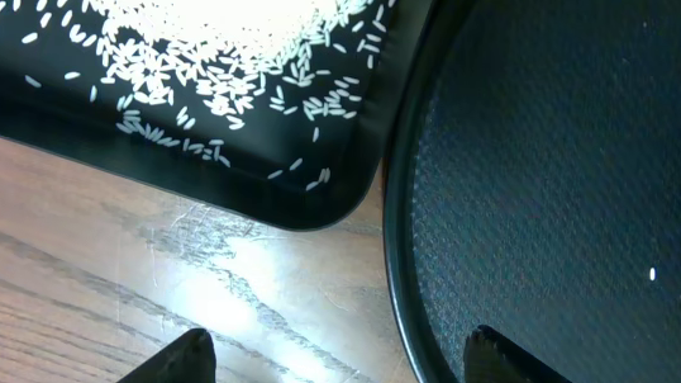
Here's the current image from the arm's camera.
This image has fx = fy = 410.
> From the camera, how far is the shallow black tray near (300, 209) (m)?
0.174
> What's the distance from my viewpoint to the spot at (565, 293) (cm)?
20.4
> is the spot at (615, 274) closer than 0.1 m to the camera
No
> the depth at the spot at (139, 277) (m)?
0.192
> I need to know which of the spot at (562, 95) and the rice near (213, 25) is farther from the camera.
spot at (562, 95)
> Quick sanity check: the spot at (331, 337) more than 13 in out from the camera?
No
